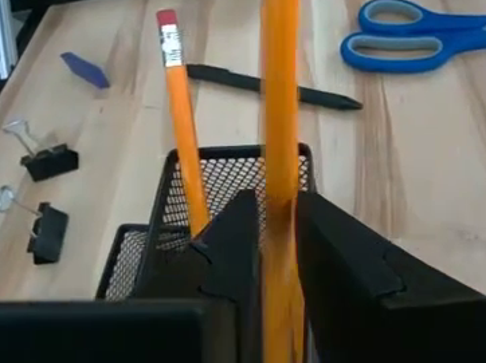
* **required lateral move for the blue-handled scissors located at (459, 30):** right
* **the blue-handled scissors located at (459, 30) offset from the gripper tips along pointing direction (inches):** 8.0
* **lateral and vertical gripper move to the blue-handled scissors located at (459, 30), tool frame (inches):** 5.3 right, then 0.8 up
